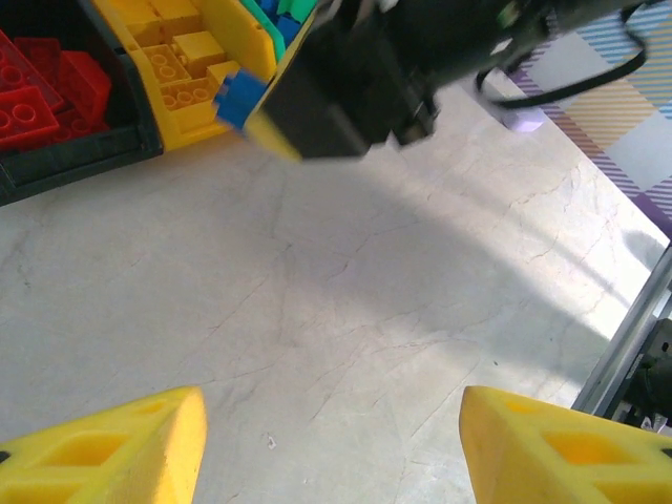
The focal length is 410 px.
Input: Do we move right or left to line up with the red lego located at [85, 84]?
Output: left
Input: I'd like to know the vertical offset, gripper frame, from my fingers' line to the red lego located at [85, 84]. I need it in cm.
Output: up: 5.2
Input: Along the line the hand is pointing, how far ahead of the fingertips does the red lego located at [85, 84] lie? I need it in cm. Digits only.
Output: 26.5
